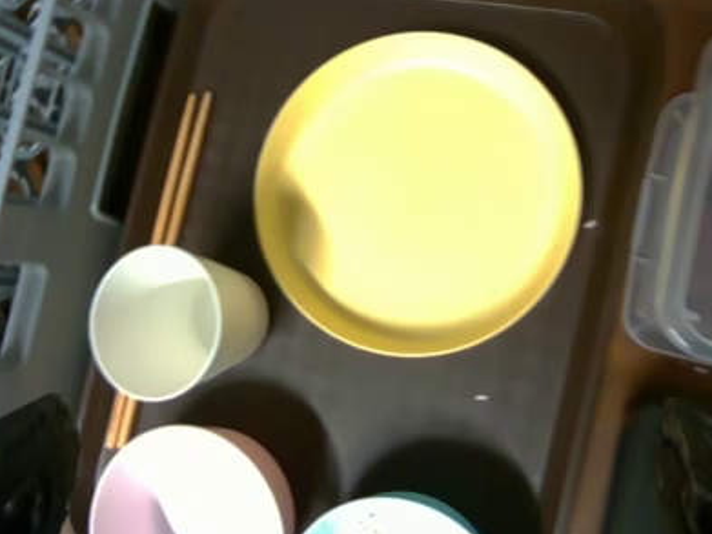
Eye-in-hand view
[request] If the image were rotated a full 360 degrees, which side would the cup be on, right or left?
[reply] left
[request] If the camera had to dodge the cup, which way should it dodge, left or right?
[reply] right
